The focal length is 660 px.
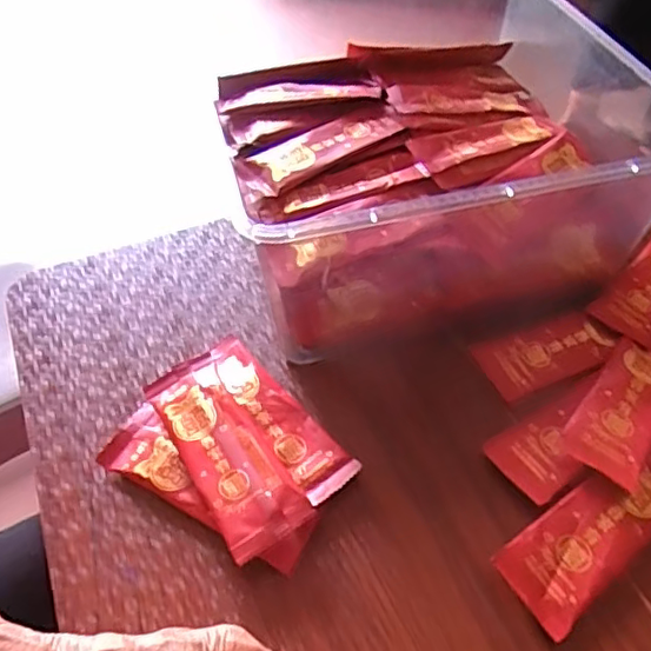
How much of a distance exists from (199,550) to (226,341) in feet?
0.46

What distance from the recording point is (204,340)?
472mm

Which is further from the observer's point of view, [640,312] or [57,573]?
[640,312]

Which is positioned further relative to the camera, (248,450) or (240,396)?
(240,396)

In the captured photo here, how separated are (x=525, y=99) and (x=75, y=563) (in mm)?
481

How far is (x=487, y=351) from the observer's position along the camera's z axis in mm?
453

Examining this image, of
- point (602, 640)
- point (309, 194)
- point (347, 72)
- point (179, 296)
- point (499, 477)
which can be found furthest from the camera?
point (347, 72)

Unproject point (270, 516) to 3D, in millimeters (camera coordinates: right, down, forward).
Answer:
(-30, 103, 367)

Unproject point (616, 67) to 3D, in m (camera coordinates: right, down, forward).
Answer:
(0.209, -0.185, 0.464)

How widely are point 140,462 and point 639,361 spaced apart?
326 millimetres

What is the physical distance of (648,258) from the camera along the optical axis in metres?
0.51

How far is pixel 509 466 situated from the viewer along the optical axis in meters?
0.40

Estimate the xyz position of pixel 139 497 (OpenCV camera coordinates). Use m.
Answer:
(-0.109, 0.101, 0.399)

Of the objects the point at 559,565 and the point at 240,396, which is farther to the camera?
the point at 240,396

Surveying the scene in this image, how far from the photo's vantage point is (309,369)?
1.482 feet

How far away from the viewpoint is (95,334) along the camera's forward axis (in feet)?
1.56

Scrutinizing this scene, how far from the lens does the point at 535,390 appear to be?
44.0 cm

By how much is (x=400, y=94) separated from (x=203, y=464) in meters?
0.32

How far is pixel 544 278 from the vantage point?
44.9 cm

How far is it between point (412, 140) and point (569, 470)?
0.820 feet

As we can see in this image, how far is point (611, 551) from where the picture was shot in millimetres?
367

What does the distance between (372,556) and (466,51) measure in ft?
1.41

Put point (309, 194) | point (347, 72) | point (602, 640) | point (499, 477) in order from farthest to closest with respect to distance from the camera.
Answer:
1. point (347, 72)
2. point (309, 194)
3. point (499, 477)
4. point (602, 640)
